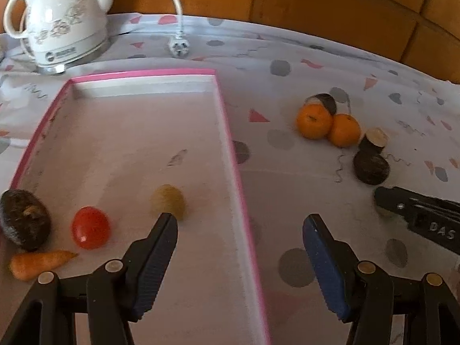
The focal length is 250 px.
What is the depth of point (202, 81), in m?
0.278
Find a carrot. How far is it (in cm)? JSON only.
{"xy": [40, 263], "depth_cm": 11.5}
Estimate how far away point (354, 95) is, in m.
0.360
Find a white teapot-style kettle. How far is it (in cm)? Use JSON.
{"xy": [64, 20], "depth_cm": 25.9}
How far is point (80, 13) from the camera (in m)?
0.270
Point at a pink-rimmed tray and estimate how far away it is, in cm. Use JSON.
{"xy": [204, 139], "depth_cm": 23.6}
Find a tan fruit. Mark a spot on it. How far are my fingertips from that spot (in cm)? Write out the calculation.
Where the fingertips would meet: pixel (238, 215), depth: about 13.1 cm
Tan fruit: pixel (168, 200), depth: about 16.3 cm
Ahead = object depth - fingertip depth = 16.3 - 13.1 = 3.2 cm
Right of the fingertips: about -4.9 cm
Down from the fingertips: about -0.1 cm
Total distance = sqrt(ahead^2 + right^2 + down^2) = sqrt(3.2^2 + (-4.9)^2 + (-0.1)^2) = 5.9 cm
